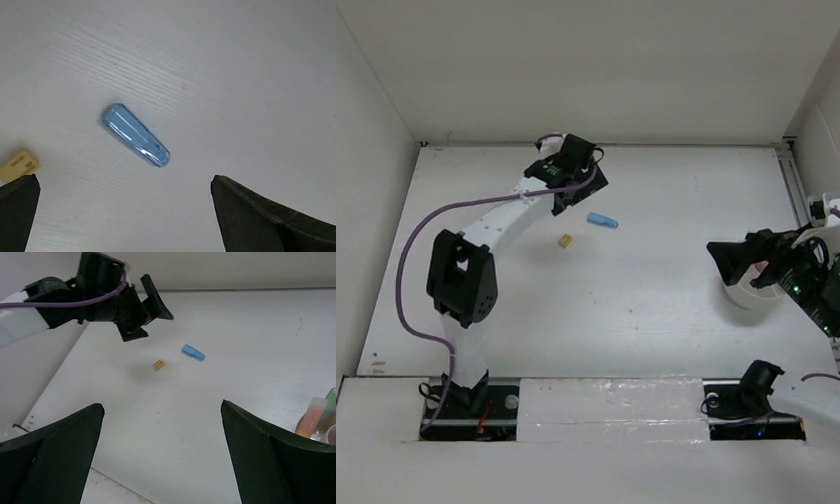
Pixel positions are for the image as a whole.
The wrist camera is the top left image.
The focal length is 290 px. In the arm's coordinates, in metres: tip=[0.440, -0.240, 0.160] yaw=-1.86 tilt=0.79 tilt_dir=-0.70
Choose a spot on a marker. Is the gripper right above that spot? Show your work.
Marker: at (136, 136)
Spot straight below the gripper: (75, 142)
Gap right in the image ≈ 0.057 m
Gap up in the image ≈ 0.004 m
Image right, in the arm's axes = (cos(yaw), sin(yaw)) = (cos(-1.86), sin(-1.86)) = (-0.285, -0.958)
Image up, in the arm's axes = (-sin(yaw), cos(yaw)) = (0.958, -0.285)
Move = gap right · image right + gap up · image up = 0.057 · (-0.285, -0.958) + 0.004 · (0.958, -0.285) = (-0.012, -0.056) m
Goal = tip + move = (0.440, -0.240) + (-0.012, -0.056) = (0.428, -0.296) m
Distance to move = √((-0.012)² + (-0.056)²) = 0.057 m
Lined up (within 0.02 m)? 0.057 ≥ 0.02, so no
